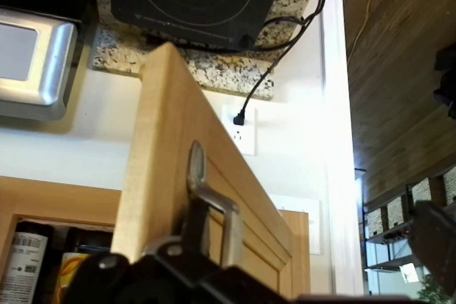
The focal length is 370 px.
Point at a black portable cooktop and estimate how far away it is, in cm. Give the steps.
Pixel: (215, 22)
Opposite edges: (130, 24), (262, 24)
Size in pixels = 262 - 130 = 132 px
Actual size: about 26.2 cm
Depth = focal length * actual size / size in pixels = 370 * 26.2 / 132 = 73.4 cm
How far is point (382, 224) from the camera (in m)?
4.171
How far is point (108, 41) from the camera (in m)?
0.860
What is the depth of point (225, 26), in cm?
73.4
